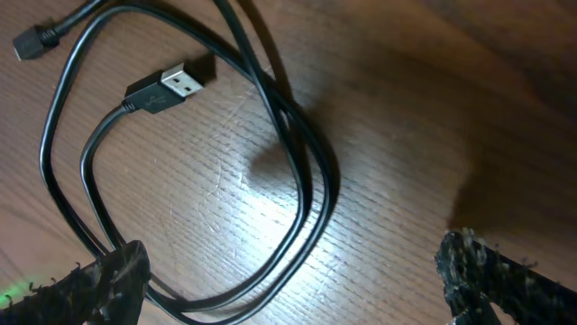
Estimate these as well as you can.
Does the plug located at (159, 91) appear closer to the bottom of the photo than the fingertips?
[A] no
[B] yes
[A]
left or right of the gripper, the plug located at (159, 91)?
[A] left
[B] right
[A]
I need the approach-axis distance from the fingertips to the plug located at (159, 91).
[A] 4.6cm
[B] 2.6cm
[A]
